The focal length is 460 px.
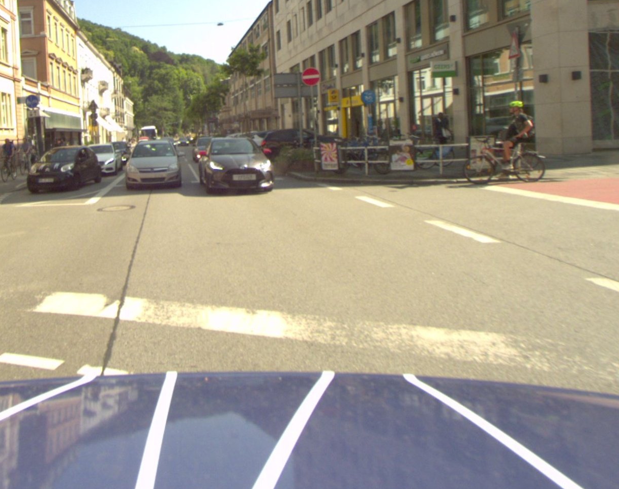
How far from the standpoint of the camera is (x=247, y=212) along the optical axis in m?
9.58

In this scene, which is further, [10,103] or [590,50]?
[10,103]

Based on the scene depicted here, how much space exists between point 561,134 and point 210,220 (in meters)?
14.2

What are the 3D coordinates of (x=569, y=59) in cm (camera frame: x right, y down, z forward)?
(827, -626, 1757)

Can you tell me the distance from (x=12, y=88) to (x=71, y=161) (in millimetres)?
17308

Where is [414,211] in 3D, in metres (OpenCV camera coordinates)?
(1.84, -0.69, 9.90)

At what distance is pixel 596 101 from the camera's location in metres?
18.4

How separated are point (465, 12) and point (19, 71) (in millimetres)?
26535

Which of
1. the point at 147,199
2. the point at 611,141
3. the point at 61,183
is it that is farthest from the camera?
the point at 611,141

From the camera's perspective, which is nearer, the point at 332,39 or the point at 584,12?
the point at 584,12

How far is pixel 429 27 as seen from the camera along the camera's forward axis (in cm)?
2397

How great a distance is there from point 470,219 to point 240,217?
391 cm

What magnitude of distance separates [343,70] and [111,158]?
2248cm

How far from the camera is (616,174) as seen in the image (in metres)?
14.9

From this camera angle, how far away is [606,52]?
18.1 m

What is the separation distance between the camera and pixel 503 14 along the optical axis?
19.6m

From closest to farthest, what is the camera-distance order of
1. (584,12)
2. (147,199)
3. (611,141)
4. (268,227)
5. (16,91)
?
(268,227) → (147,199) → (584,12) → (611,141) → (16,91)

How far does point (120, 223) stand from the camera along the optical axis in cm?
847

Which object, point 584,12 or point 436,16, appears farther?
point 436,16

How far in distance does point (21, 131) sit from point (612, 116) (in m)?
30.0

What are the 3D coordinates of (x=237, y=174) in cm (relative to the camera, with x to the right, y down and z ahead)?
(-189, -174, 1202)

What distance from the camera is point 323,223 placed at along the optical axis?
8520mm

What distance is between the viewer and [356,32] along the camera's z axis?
32626 millimetres
